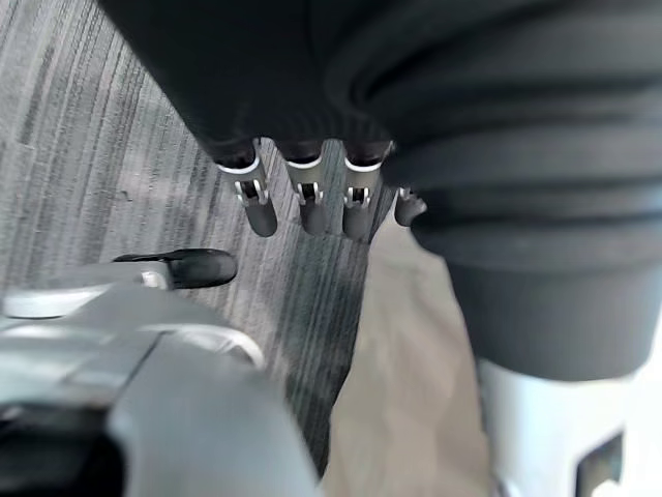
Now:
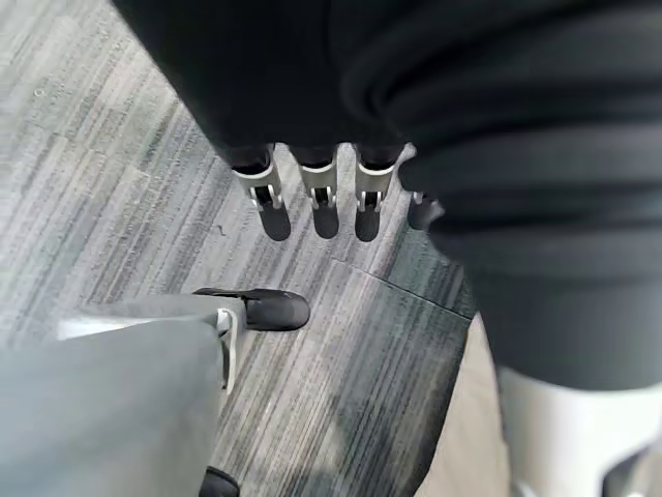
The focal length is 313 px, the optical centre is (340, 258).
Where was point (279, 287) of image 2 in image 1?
[201, 245]
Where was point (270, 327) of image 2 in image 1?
[199, 284]
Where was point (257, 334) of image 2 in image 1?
[189, 292]
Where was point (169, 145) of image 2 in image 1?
[48, 112]
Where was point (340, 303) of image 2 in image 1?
[266, 252]
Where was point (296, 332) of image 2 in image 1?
[228, 285]
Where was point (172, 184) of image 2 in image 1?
[61, 154]
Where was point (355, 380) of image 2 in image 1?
[291, 317]
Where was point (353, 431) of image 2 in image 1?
[296, 360]
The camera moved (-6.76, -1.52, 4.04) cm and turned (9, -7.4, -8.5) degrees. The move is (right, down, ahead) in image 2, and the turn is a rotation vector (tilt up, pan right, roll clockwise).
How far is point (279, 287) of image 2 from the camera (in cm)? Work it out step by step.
Same point in image 1: (201, 245)
Lens distortion: small
Corrected for the turn = (201, 245) rotated by (-9, 7.4, 8.5) degrees = (247, 277)
Shift in x = 247 - 279 = -32 px
Pixels from centre = 247 - 340 = -93 px
Depth = (focal length * move right - pixels from centre * move ahead) / shift = (313 * (-6.76) - (-93) * 4.04) / (-32) = (-2115.88 - (-375.72)) / (-32) = -1740.16 / (-32) = 54.4 cm
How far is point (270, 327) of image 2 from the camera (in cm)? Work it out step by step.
Same point in image 1: (199, 284)
Lens distortion: small
Corrected for the turn = (199, 284) rotated by (-9, 7.4, 8.5) degrees = (237, 314)
Shift in x = 237 - 270 = -33 px
Pixels from centre = 237 - 340 = -103 px
Depth = (focal length * move right - pixels from centre * move ahead) / shift = (313 * (-6.76) - (-103) * 4.04) / (-33) = (-2115.88 - (-416.12)) / (-33) = -1699.76 / (-33) = 51.5 cm
